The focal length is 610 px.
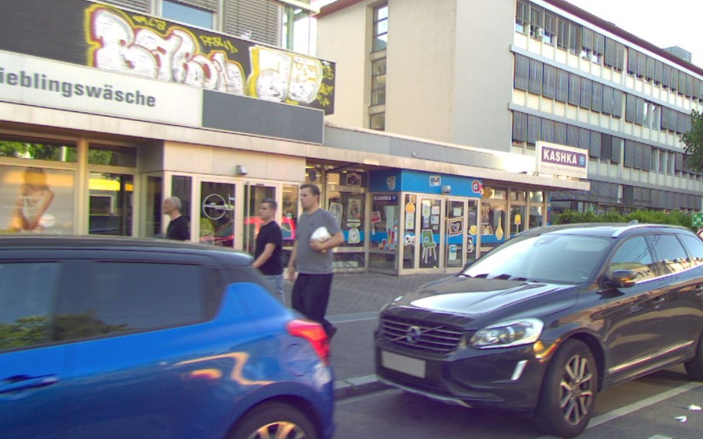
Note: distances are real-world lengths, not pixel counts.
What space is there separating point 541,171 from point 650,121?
30.9 meters

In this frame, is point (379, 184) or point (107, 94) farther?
point (379, 184)

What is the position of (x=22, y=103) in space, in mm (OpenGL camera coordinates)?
(-5377, 1837, -10560)

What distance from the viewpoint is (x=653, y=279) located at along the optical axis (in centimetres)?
537

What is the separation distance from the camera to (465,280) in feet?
17.3

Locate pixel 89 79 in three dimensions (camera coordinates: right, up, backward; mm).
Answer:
(-4664, 2416, -11385)

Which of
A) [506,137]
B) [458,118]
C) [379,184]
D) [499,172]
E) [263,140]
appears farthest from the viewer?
[506,137]

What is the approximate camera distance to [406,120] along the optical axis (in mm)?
35286

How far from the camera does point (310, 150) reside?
13.9 meters

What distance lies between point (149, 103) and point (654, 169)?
44470 mm

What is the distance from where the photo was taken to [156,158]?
12.5 meters

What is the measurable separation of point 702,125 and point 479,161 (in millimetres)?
13066

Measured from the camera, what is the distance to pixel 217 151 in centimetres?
1283

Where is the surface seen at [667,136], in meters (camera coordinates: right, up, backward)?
(25.83, 6.59, -47.84)

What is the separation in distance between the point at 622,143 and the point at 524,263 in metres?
41.0

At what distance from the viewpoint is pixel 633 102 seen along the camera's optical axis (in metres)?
44.1

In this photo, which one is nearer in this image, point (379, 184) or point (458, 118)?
point (379, 184)

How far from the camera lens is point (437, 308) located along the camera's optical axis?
15.2ft

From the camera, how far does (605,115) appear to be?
42.0m

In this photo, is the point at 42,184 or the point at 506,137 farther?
the point at 506,137

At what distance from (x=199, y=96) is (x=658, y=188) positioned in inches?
1723

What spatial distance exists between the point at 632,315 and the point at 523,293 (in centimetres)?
113

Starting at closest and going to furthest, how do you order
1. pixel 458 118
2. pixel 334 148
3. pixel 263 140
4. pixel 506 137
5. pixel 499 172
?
pixel 263 140, pixel 334 148, pixel 499 172, pixel 458 118, pixel 506 137
